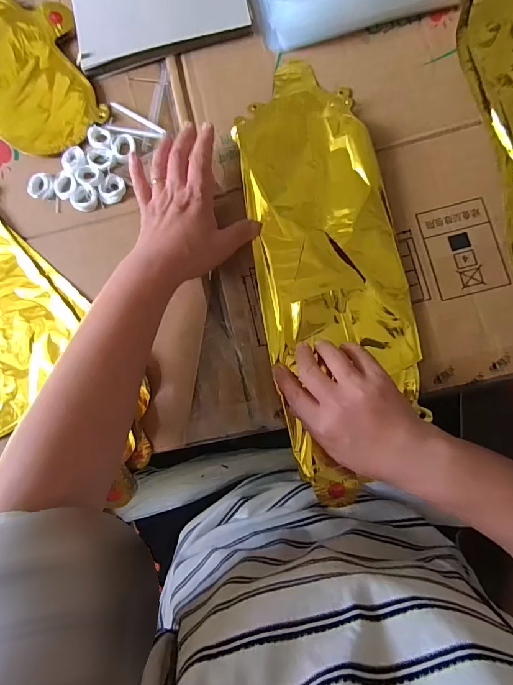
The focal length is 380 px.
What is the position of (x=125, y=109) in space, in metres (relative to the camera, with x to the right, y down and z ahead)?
(-0.149, -0.264, 0.430)

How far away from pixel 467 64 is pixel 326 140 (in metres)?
0.17

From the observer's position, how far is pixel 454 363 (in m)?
0.36

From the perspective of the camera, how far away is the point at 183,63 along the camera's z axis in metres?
0.43

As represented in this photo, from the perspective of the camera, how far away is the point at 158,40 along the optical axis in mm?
435

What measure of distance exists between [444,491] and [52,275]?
1.382 ft

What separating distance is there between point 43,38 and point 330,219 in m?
0.41

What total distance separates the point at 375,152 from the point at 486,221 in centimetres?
12.8

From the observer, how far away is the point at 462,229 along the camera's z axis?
14.67 inches

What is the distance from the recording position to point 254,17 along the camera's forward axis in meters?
0.42

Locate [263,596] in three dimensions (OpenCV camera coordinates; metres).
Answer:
(0.005, 0.171, 0.256)

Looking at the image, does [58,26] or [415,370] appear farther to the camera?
[58,26]

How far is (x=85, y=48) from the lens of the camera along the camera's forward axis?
431mm

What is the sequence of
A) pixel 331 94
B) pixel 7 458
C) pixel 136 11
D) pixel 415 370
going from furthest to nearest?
pixel 136 11, pixel 331 94, pixel 415 370, pixel 7 458

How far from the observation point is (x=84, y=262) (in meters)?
0.40

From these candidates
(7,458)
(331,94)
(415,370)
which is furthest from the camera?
(331,94)

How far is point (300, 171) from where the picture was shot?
1.281 ft

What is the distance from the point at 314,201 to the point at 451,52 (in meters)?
0.22

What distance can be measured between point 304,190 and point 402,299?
14.7 cm

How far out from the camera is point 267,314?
379mm

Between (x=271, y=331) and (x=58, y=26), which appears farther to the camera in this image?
(x=58, y=26)

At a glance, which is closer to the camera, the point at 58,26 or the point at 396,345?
the point at 396,345

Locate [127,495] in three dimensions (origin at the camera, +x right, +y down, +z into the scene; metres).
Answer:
(-0.129, 0.152, 0.377)
